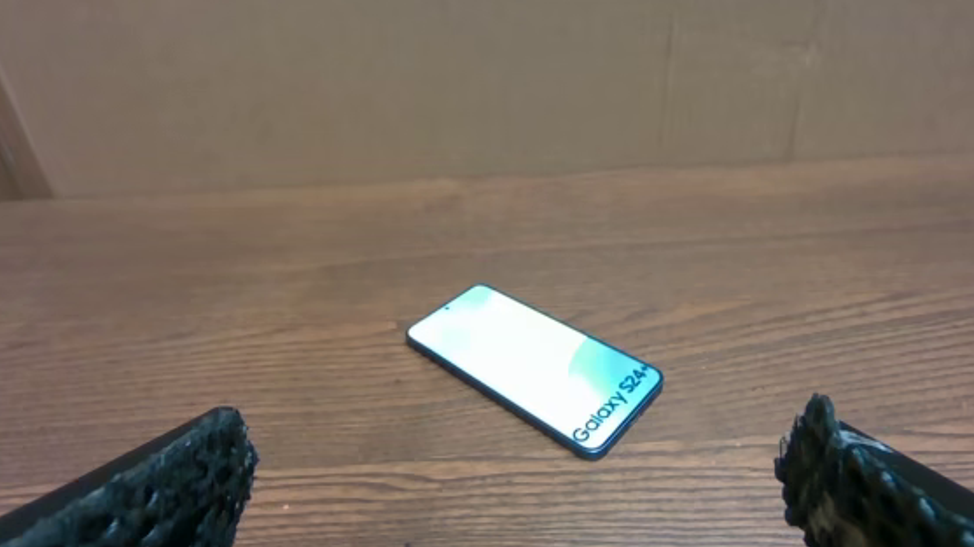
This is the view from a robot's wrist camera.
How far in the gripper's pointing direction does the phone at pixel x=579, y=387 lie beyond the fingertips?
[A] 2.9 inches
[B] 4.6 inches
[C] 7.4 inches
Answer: C
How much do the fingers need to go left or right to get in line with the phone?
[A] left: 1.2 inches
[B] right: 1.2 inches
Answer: B
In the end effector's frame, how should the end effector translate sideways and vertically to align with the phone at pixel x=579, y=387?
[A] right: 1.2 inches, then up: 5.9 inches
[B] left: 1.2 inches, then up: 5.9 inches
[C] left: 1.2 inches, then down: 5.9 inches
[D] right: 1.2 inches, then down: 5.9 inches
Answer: D
